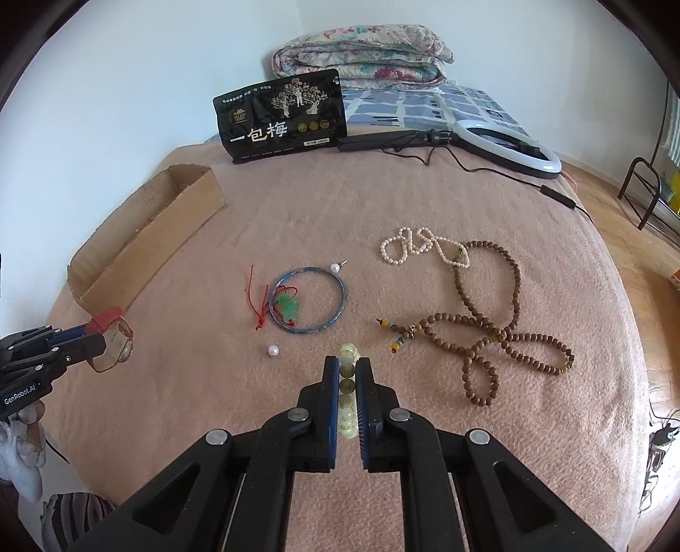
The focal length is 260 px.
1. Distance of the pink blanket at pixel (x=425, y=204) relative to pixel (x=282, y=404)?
27.3 centimeters
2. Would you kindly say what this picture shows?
The picture shows a robotic gripper holding a beaded bracelet over a bed covered with a pinkish blanket, where several pieces of jewellery are laid out.
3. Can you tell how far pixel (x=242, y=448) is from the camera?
6.6 centimeters
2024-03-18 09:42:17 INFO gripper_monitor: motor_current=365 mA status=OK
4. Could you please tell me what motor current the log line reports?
The log line reports a motor current of 365 mA.
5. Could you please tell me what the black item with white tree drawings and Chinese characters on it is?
It is a black packaged pouch with white Chinese characters printed on the front.
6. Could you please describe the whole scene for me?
A bed with a pinkish-beige cover holds beaded strands, a blue ring-shaped bangle, an open cardboard box and a black pouch. A black gripper in the foreground holds some pale and greenish beads, while another gripper at the left holds a clear object with a red part. Folded floral bedding, a white ring-shaped device and a wooden floor can be seen further back.
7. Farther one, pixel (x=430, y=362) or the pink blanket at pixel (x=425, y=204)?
The pink blanket at pixel (x=425, y=204)
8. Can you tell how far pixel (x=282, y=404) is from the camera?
18.1 centimeters
